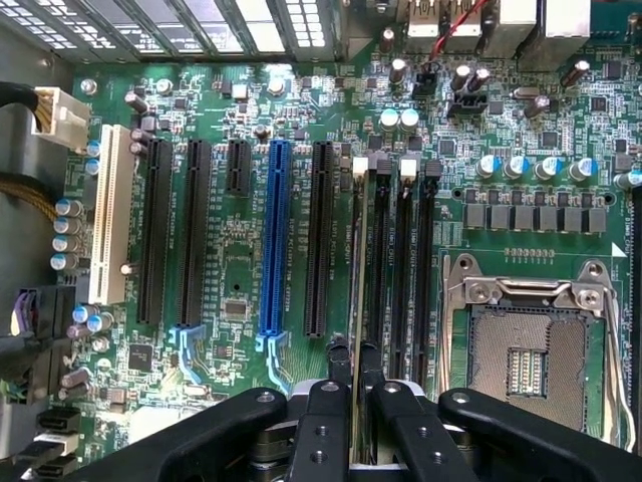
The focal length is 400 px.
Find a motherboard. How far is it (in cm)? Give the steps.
Position in the image: (311, 205)
Opposite edges: (58, 259), (629, 240)
Size in the image = √((629 - 58)² + (259 - 240)²) = 571 px
True size ≈ 26.8 cm
Depth = focal length · true size / size in the image = 400 · 26.8 / 571 = 18.8 cm
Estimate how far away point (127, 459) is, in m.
0.074
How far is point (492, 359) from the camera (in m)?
0.175
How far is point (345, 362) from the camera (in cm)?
13.6
